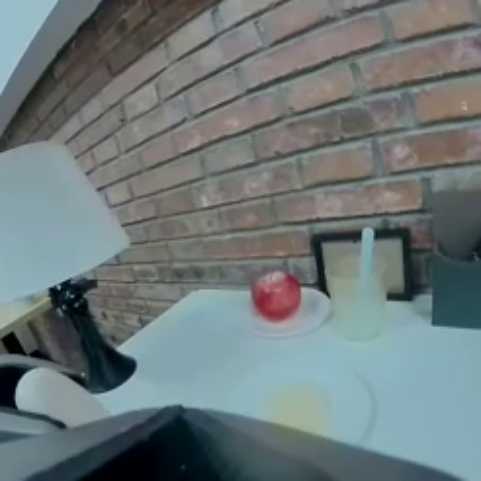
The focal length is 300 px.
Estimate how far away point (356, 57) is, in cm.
30.5
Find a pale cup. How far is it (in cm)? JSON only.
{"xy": [364, 302], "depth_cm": 32.2}
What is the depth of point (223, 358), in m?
0.405
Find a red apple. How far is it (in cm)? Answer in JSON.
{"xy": [272, 292], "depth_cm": 41.8}
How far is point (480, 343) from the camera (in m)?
0.260
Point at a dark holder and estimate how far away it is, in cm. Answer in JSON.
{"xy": [464, 284], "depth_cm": 27.9}
